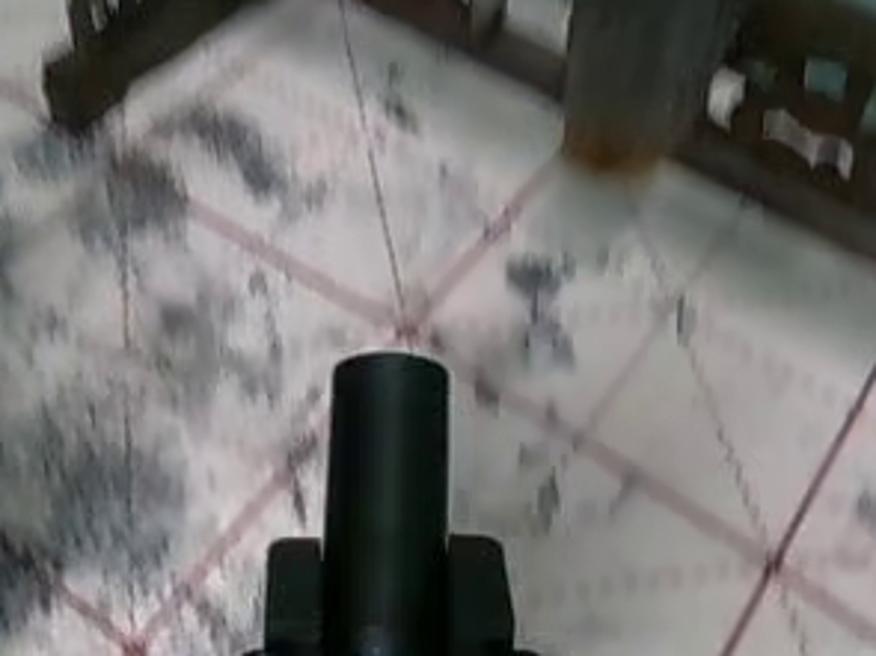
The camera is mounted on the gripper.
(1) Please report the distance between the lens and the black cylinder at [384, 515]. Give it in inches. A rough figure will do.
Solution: ~6 in
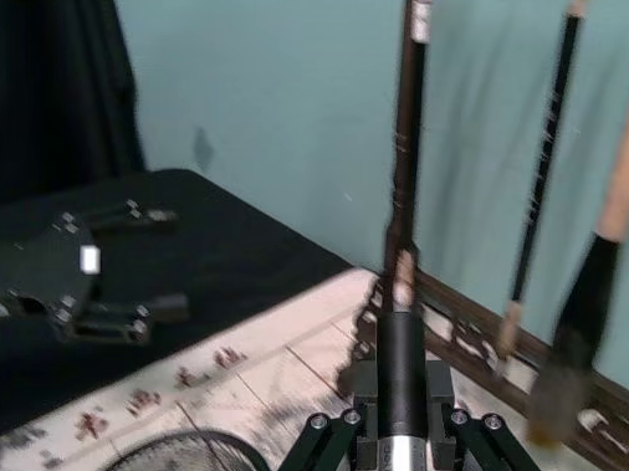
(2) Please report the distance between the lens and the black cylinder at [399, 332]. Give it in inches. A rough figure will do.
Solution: ~6 in
